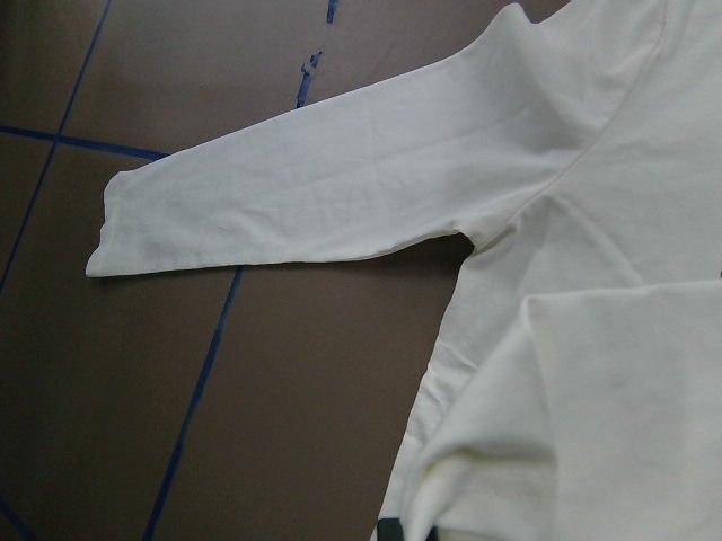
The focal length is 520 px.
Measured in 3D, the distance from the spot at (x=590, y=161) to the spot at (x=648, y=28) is 3.4 in.
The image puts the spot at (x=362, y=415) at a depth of 13.7 in.
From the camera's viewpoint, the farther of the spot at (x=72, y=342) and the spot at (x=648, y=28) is the spot at (x=72, y=342).
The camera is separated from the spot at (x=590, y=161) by 12.0 in.
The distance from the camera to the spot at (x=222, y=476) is 15.6 in.
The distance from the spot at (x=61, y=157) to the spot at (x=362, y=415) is 21.4 in.
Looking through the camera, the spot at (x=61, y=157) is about 25.8 in away.
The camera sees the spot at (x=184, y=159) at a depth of 20.4 in.
